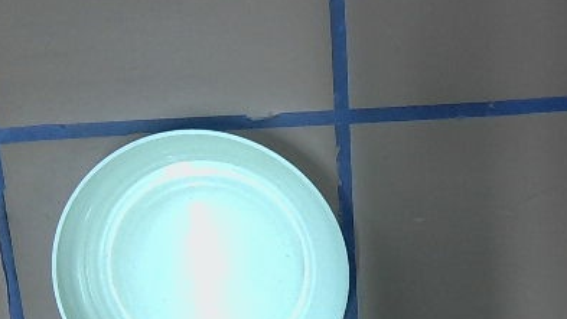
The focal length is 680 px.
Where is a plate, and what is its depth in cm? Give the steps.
Position in the image: (199, 266)
Endpoints: (57, 233), (343, 308)
Apparent size = sqrt((343 - 57)^2 + (308 - 233)^2) = 296 px
True size: about 19.7 cm
Distance = focal length * true size / apparent size = 680 * 19.7 / 296 = 45.3 cm
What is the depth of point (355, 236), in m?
0.472
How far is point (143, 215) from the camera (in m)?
0.459
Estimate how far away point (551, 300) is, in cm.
48.2
